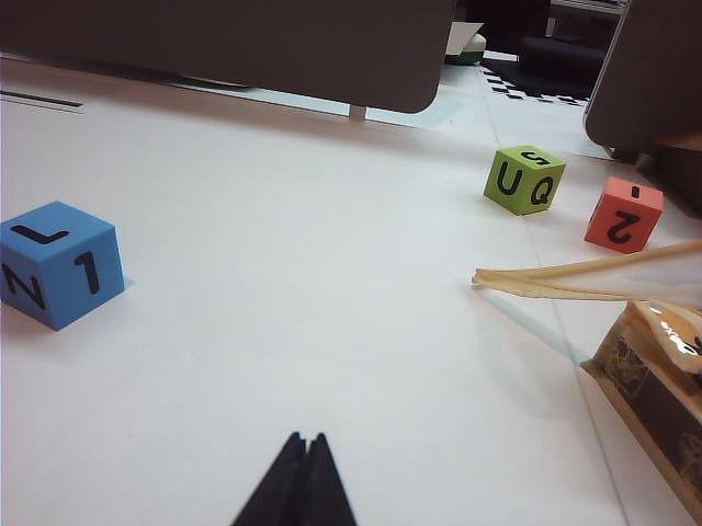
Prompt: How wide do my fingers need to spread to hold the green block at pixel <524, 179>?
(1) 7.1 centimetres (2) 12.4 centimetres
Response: (1)

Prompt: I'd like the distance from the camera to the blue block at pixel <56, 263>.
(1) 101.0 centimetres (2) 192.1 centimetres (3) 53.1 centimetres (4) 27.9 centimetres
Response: (4)

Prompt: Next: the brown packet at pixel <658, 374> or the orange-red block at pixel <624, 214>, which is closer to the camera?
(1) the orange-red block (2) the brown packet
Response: (2)

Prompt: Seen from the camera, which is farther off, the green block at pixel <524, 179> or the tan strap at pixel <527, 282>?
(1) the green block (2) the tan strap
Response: (1)

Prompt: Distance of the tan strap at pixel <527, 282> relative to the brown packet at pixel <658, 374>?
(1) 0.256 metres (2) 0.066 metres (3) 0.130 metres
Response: (3)

